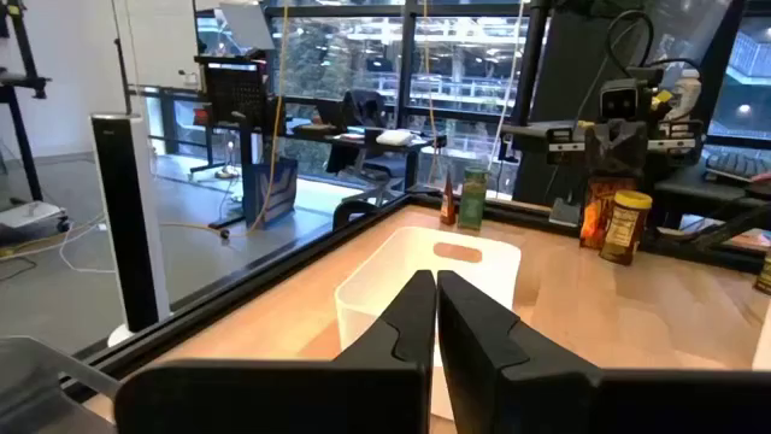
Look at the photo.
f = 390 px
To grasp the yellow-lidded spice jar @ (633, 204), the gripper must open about 0.048 m.
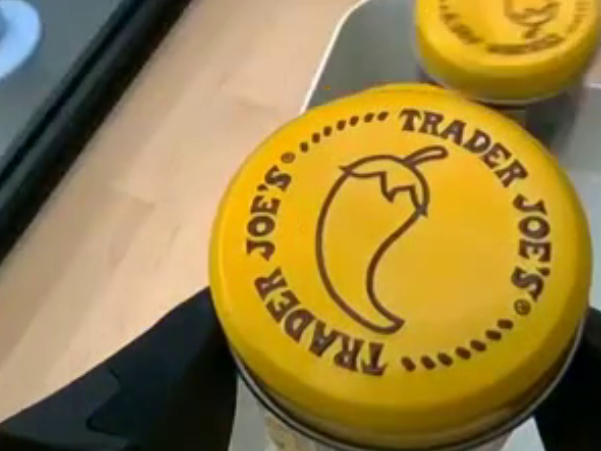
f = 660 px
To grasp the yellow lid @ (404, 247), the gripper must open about 0.048 m.
